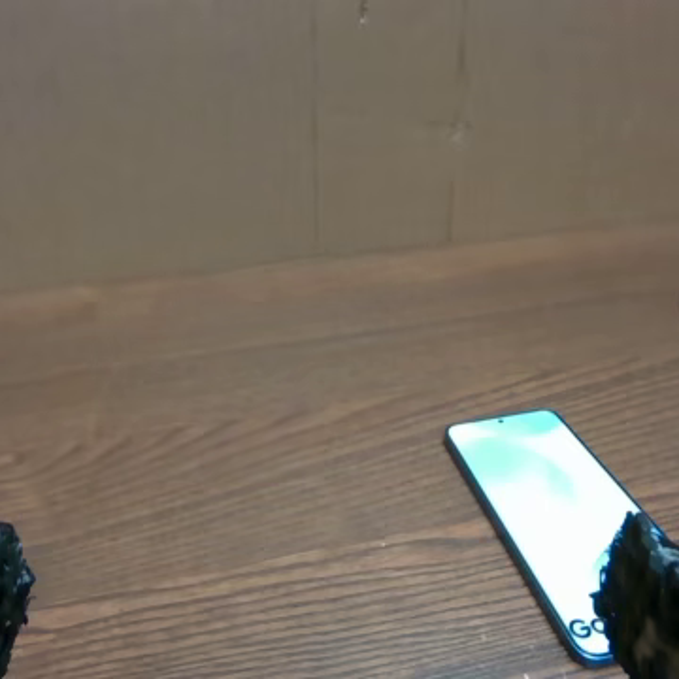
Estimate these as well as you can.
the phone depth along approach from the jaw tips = 17.9cm
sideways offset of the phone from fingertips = 12.1cm right
